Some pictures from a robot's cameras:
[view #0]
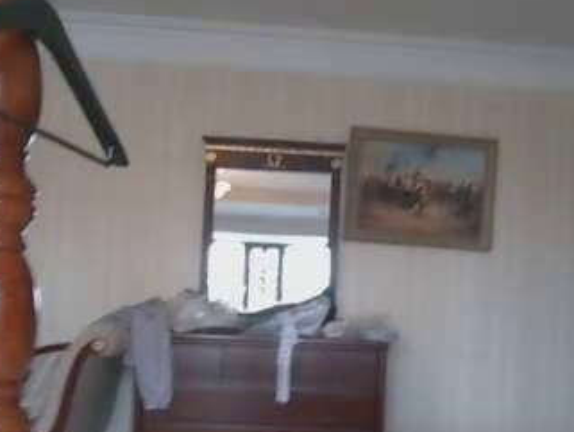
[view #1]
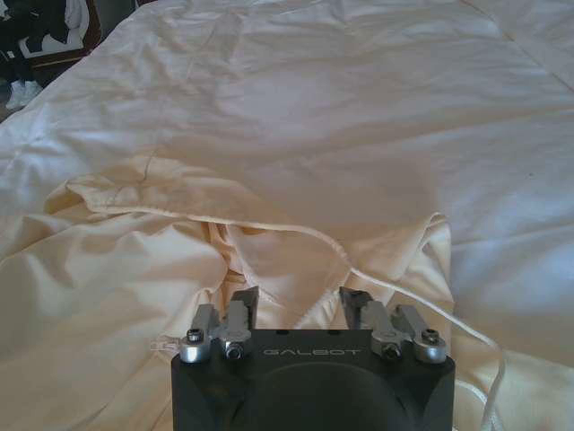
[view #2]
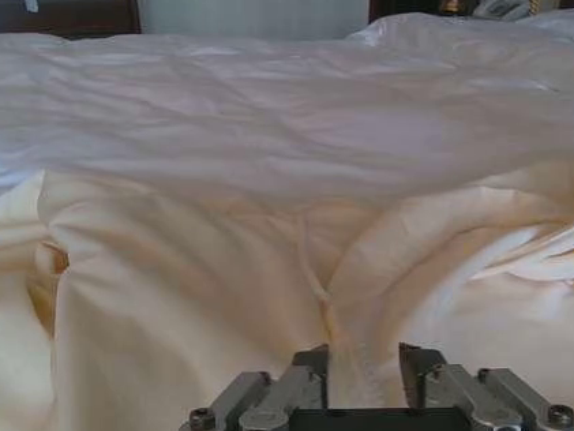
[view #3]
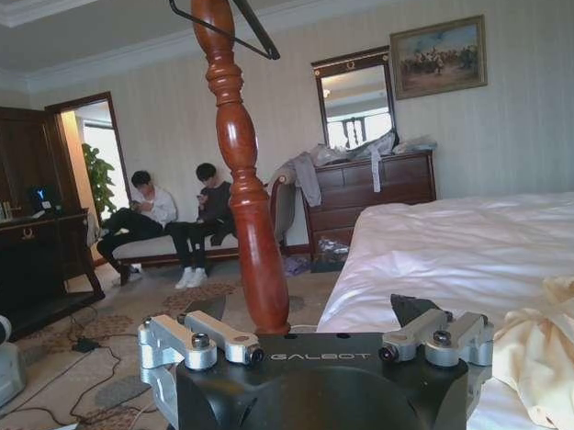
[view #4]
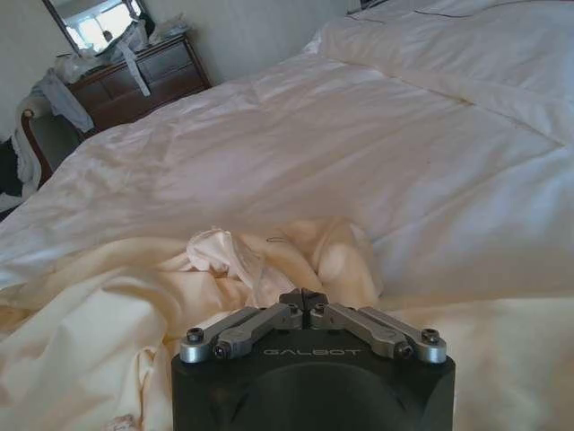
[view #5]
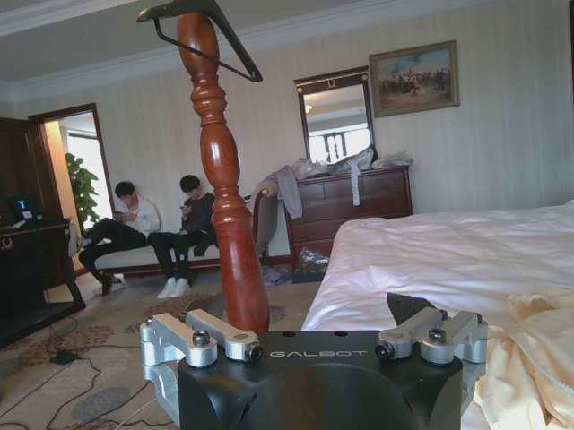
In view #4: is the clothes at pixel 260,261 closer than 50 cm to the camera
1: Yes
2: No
1
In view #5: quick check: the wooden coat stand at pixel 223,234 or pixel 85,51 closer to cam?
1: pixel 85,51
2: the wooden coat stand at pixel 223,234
2
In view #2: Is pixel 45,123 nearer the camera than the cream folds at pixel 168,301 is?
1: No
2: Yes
1
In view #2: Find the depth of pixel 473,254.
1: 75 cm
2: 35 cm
2
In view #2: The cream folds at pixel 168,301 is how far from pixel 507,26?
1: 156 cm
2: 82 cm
1
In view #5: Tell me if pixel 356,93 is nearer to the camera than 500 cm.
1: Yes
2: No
1
